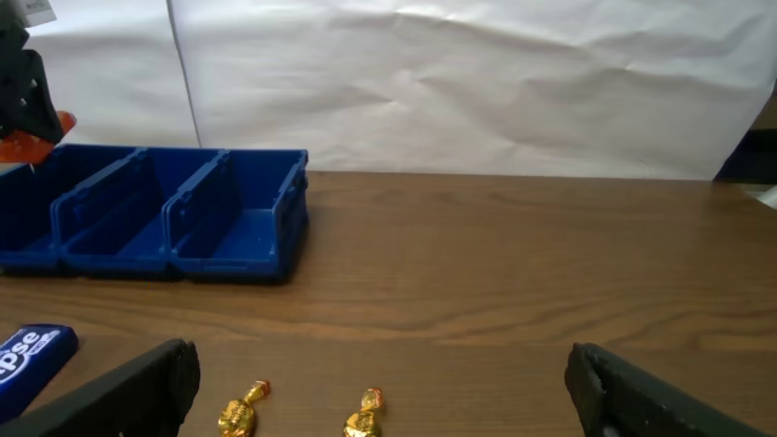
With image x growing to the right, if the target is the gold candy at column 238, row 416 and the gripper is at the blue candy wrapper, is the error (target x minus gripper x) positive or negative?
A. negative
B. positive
B. positive
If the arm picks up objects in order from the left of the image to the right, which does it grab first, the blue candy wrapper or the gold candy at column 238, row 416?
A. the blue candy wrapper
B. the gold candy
A. the blue candy wrapper
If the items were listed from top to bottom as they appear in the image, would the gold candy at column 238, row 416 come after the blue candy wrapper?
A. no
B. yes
B. yes
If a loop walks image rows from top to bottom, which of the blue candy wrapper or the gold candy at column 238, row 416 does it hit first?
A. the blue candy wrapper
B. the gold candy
A. the blue candy wrapper
